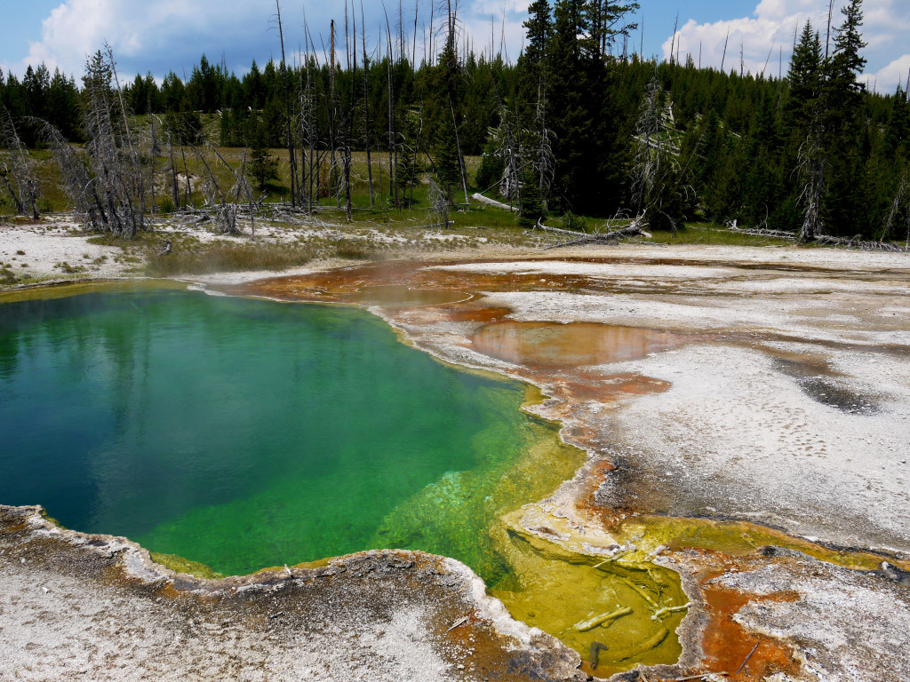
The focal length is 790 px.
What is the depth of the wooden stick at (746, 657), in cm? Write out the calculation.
Endpoints: (759, 640), (736, 675)
True size: about 19.9 cm
Size in the image = sqrt((759 - 736)^2 + (675 - 640)^2) = 42 px
Distance from the camera = focal length * true size / size in the image = 790 * 19.9 / 42 = 374.3 cm
